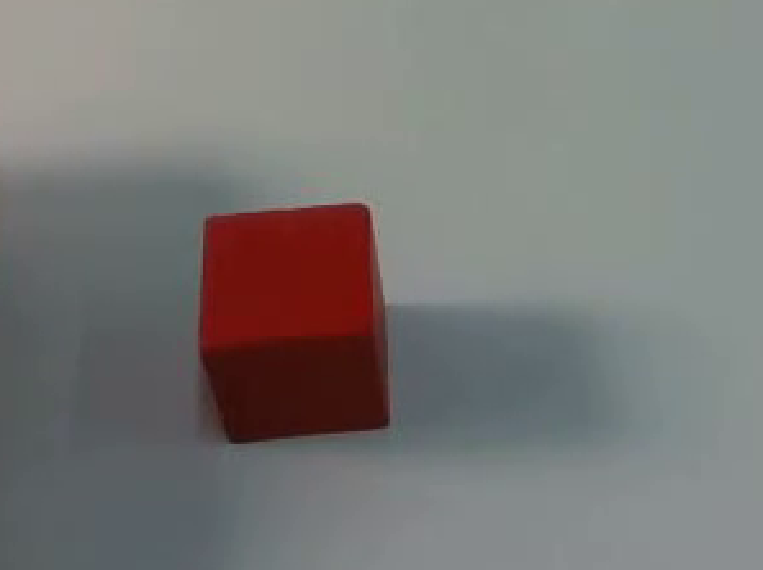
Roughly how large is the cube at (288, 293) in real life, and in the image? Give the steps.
Real size: about 6.6 cm
Endpoints: (282, 212), (301, 434)
Apparent size = sqrt((301 - 282)^2 + (434 - 212)^2) = 223 px
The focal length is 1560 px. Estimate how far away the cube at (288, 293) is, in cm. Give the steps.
Depth = focal length * real size / apparent size = 1560 * 6.6 / 223 = 46.2 cm
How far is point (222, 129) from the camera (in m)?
0.561
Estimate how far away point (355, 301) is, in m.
0.438
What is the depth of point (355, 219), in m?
0.459
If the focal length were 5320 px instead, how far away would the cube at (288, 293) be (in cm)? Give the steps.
Depth = focal length * real size / apparent size = 5320 * 6.6 / 223 = 157.5 cm
